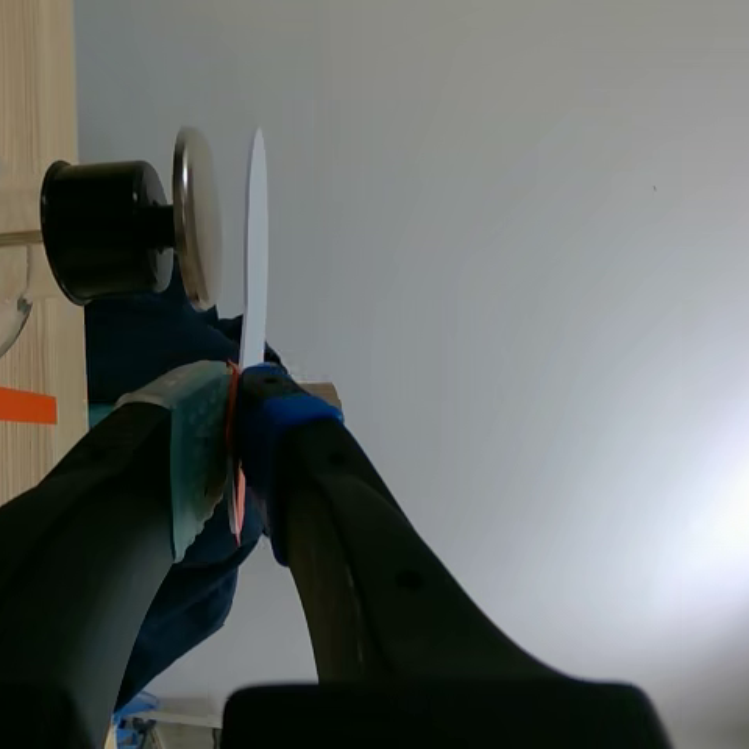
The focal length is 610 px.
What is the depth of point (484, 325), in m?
1.095
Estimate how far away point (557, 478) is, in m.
1.335
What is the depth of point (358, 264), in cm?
102.3
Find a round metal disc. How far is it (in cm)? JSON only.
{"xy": [194, 186], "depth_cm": 15.0}
